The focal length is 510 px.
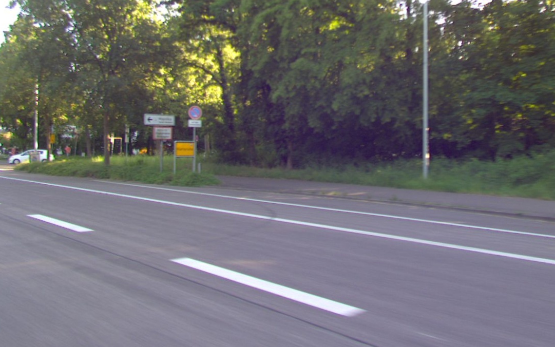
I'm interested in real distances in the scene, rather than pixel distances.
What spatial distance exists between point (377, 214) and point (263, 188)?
28.6 ft

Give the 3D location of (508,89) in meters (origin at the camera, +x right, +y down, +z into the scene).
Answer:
(9.20, -3.22, 19.54)

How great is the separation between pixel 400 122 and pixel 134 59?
1326cm

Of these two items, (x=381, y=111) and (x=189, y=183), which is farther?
(x=381, y=111)

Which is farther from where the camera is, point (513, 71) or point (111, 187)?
point (111, 187)

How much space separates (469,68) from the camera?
20.7 meters

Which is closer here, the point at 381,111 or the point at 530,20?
the point at 530,20

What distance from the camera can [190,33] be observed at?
94.3ft

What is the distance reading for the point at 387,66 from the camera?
2181 centimetres

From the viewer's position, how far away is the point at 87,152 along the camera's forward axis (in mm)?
57016

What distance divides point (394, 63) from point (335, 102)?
384 centimetres

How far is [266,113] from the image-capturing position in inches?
1082

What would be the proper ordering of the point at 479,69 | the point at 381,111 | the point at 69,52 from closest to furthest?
the point at 479,69 < the point at 381,111 < the point at 69,52

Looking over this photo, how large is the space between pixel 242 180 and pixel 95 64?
9.82 meters

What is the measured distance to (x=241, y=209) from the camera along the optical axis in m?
13.4

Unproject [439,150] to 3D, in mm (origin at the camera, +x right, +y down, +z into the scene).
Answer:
(7615, -1046, 23487)

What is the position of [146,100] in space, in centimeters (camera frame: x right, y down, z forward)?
(-678, -374, 2723)

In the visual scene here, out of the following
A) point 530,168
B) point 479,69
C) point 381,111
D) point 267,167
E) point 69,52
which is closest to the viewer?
point 530,168

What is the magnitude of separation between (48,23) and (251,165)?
1321 cm

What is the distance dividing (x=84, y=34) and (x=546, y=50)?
21755mm

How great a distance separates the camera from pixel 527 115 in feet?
74.7

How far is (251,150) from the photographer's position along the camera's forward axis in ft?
104

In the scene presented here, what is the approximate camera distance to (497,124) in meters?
24.7
